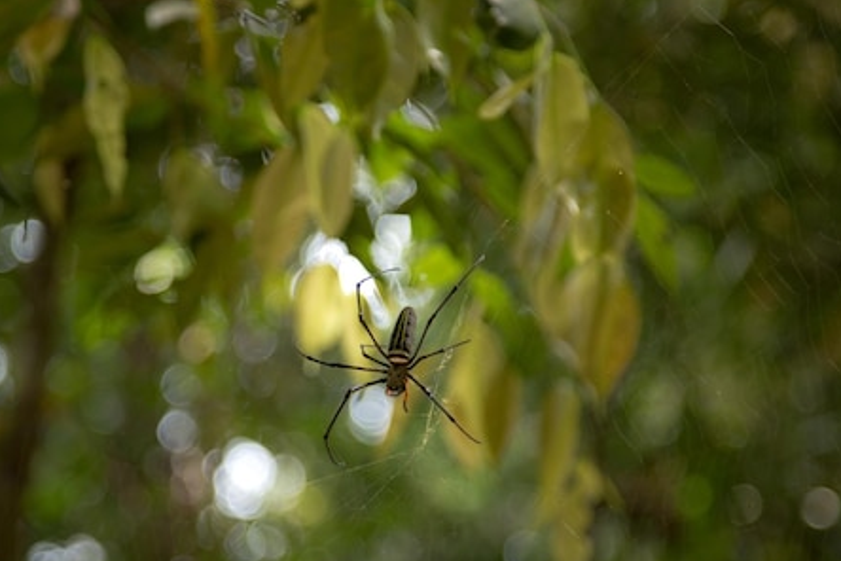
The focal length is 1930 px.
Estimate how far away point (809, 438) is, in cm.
169.0
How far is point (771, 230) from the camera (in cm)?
168.0
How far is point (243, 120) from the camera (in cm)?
128.6
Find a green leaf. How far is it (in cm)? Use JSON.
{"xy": [107, 108], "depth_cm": 114.1}
